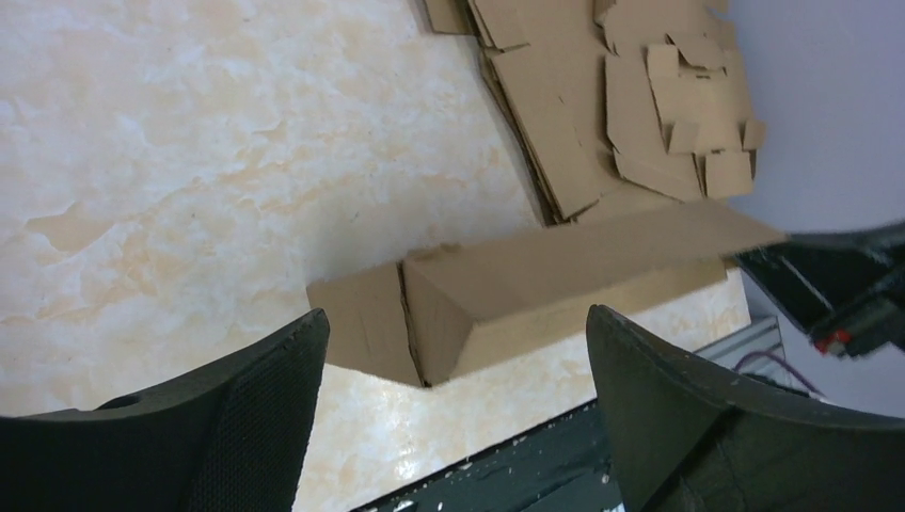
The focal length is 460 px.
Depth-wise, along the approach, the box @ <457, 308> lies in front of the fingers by 2.0 centimeters.
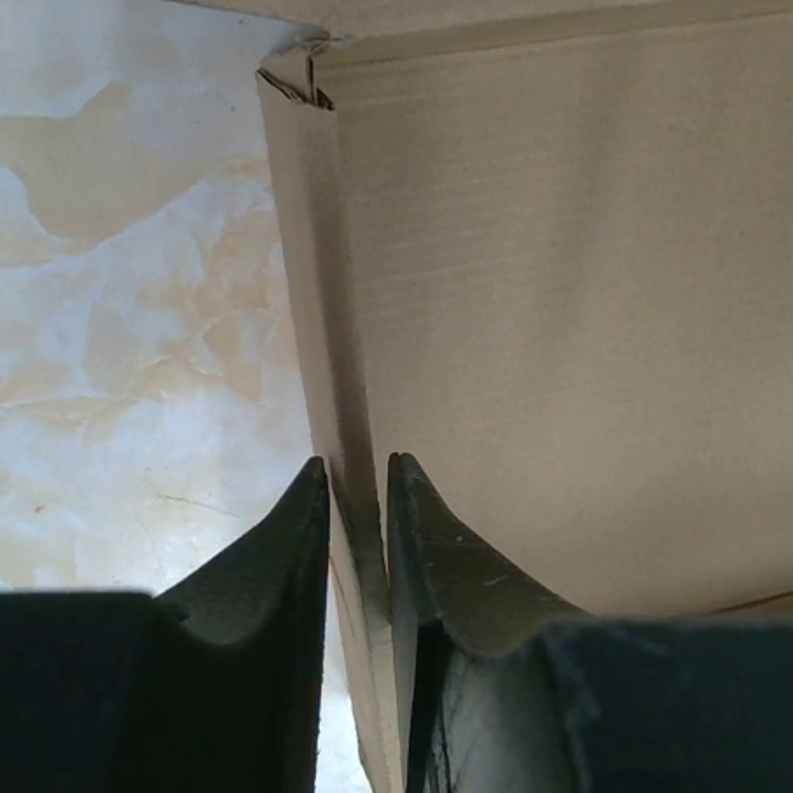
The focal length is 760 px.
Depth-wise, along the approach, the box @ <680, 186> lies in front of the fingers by 6.5 centimeters.
